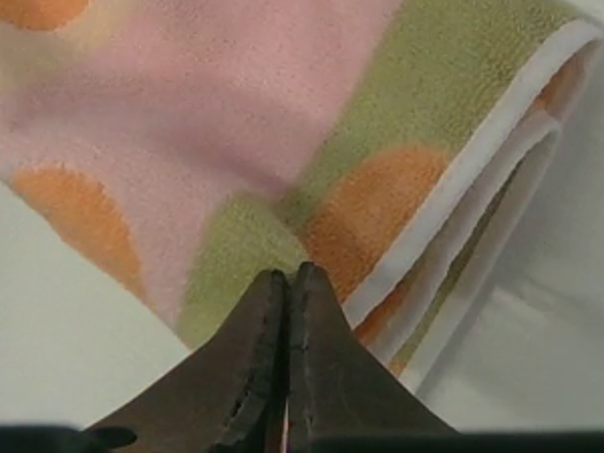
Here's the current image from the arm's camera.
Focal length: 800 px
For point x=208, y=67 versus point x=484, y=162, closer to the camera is point x=484, y=162.
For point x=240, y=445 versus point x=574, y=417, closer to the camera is point x=240, y=445.
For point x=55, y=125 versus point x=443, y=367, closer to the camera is point x=55, y=125.
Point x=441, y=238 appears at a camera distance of 16.8 centimetres.
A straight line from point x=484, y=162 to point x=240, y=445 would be 10.3 centimetres long.
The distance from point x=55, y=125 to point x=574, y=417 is 14.1 centimetres.
